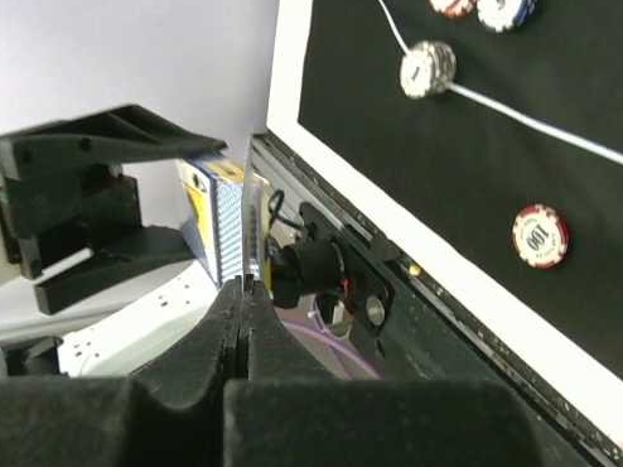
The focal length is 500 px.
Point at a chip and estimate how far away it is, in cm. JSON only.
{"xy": [539, 230], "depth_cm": 33.3}
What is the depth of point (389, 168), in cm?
48.5
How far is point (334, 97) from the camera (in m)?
0.558
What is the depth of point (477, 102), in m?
0.376
